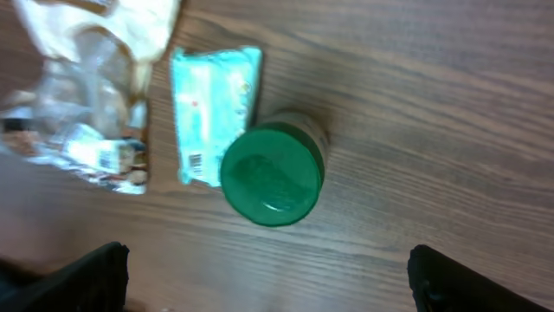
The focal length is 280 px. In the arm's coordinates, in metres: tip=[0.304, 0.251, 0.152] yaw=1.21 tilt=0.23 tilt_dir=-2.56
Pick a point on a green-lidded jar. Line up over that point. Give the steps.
Green-lidded jar: pixel (272, 176)
Going straight down, the gripper lands at: (299, 177)
Error right in the picture ≈ -0.017 m
Error up in the picture ≈ -0.001 m
Picture right, in the arm's axes = (cos(yaw), sin(yaw)) = (cos(1.21), sin(1.21)) = (0.353, 0.936)
Picture up, in the arm's axes = (-sin(yaw), cos(yaw)) = (-0.936, 0.353)
Move = error right × picture right + error up × picture up = -0.017 × (0.353, 0.936) + (-0.001) × (-0.936, 0.353) = (-0.005, -0.016) m
Goal = tip + move = (0.304, 0.251) + (-0.005, -0.016) = (0.299, 0.235) m
Distance to move = √((-0.005)² + (-0.016)²) = 0.017 m
Lined up before moving (within 0.02 m)? 0.017 < 0.02, so yes
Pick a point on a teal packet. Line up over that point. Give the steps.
Teal packet: pixel (212, 113)
Going straight down, the gripper lands at: (299, 177)
Error right in the picture ≈ -0.080 m
Error up in the picture ≈ 0.026 m
Picture right, in the arm's axes = (cos(yaw), sin(yaw)) = (cos(1.21), sin(1.21)) = (0.353, 0.936)
Picture up, in the arm's axes = (-sin(yaw), cos(yaw)) = (-0.936, 0.353)
Move = error right × picture right + error up × picture up = -0.080 × (0.353, 0.936) + 0.026 × (-0.936, 0.353) = (-0.053, -0.066) m
Goal = tip + move = (0.304, 0.251) + (-0.053, -0.066) = (0.251, 0.185) m
Distance to move = √((-0.053)² + (-0.066)²) = 0.085 m
Lined up before moving (within 0.02 m)? 0.085 ≥ 0.02, so no
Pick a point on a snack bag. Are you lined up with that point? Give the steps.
Snack bag: pixel (78, 130)
Going straight down, the gripper lands at: (299, 177)
Error right in the picture ≈ -0.214 m
Error up in the picture ≈ 0.007 m
Picture right, in the arm's axes = (cos(yaw), sin(yaw)) = (cos(1.21), sin(1.21)) = (0.353, 0.936)
Picture up, in the arm's axes = (-sin(yaw), cos(yaw)) = (-0.936, 0.353)
Move = error right × picture right + error up × picture up = -0.214 × (0.353, 0.936) + 0.007 × (-0.936, 0.353) = (-0.082, -0.198) m
Goal = tip + move = (0.304, 0.251) + (-0.082, -0.198) = (0.222, 0.053) m
Distance to move = √((-0.082)² + (-0.198)²) = 0.214 m
Lined up (within 0.02 m)? 0.214 ≥ 0.02, so no
